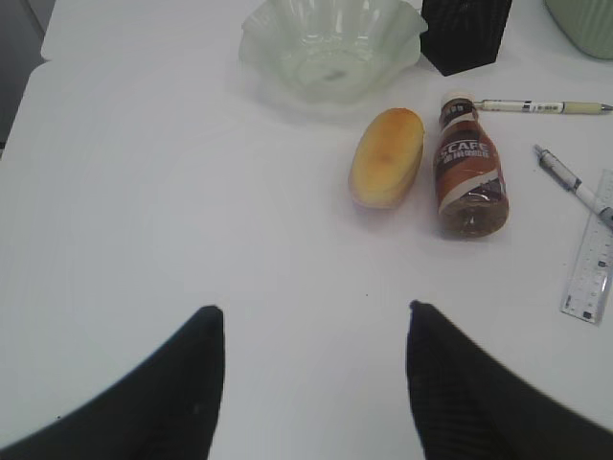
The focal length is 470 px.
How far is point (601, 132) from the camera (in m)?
0.495
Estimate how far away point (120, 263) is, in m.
0.431
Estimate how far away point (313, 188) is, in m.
0.473
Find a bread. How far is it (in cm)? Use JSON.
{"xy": [385, 155], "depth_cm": 40.5}
